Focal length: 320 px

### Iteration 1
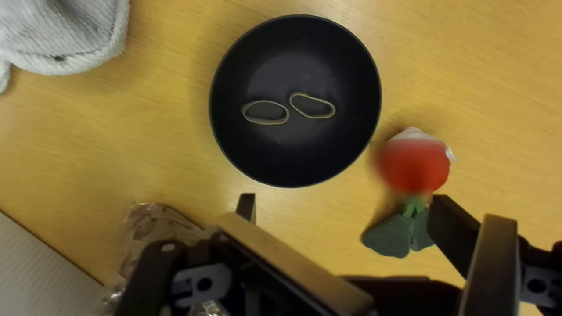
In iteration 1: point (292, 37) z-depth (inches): 12.7
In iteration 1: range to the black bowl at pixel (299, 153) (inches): 15.1

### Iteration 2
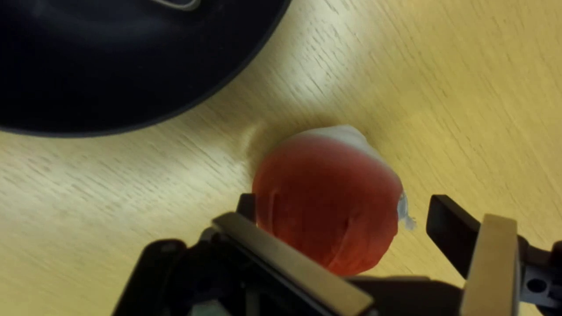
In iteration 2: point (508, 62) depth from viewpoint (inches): 8.1
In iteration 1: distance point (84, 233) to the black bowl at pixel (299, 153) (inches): 11.3

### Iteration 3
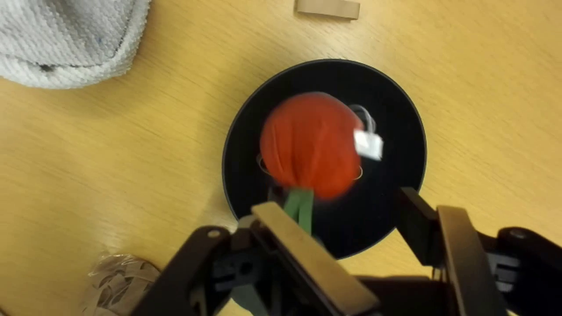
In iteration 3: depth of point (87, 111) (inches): 11.2
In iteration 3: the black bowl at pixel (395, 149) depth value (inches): 11.7
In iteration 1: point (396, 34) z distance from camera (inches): 14.4
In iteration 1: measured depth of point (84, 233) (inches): 15.9
